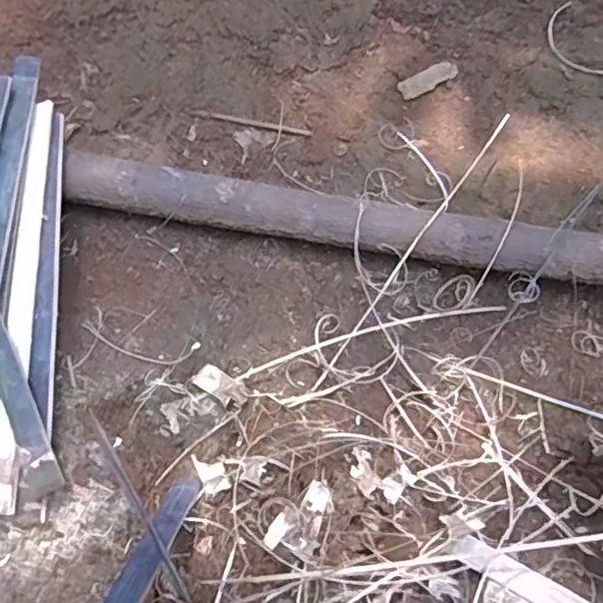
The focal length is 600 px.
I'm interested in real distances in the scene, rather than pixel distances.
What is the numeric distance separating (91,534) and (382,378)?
1.056ft

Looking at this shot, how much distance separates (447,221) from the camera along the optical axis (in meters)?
0.652

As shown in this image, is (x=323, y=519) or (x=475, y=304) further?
(x=475, y=304)

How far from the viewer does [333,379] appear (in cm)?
63.8

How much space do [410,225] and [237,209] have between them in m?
0.190

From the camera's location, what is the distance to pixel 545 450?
0.638m

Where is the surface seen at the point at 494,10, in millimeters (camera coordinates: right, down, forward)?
(271, -408, 845)

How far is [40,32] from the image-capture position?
2.675 feet

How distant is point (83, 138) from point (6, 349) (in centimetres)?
30.3

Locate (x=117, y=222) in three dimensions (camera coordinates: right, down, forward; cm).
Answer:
(-21.5, -9.3, 70.3)

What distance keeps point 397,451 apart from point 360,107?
0.439 m

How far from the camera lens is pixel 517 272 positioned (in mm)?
648

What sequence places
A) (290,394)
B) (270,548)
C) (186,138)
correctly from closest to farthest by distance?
(270,548)
(290,394)
(186,138)

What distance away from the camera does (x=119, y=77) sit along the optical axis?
2.579 feet

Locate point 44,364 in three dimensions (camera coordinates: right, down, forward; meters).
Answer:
(-0.253, 0.062, 0.592)

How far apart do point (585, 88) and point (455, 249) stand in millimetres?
345

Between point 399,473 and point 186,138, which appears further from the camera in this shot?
point 186,138

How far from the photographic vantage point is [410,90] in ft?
2.612

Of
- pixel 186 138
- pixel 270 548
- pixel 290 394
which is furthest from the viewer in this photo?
pixel 186 138

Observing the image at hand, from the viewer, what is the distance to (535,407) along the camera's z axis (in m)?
0.647

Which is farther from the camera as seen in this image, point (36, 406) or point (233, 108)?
point (233, 108)

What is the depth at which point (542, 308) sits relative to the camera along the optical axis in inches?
27.36

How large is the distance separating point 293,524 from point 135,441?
17.5 centimetres
